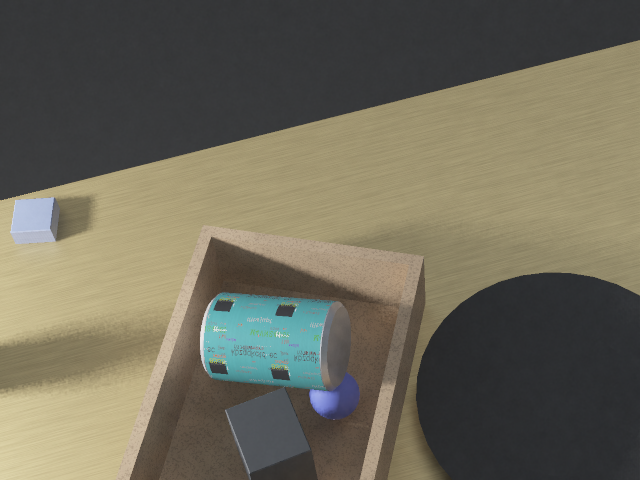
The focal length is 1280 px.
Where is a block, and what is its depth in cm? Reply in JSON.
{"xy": [35, 220], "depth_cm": 123.0}
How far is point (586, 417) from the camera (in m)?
1.08
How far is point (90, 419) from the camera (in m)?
1.12
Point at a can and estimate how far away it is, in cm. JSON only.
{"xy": [276, 341], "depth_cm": 102.6}
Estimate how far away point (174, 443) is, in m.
1.10
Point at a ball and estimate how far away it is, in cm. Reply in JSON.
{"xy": [337, 399], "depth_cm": 106.7}
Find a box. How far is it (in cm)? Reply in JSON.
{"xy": [271, 439], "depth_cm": 101.0}
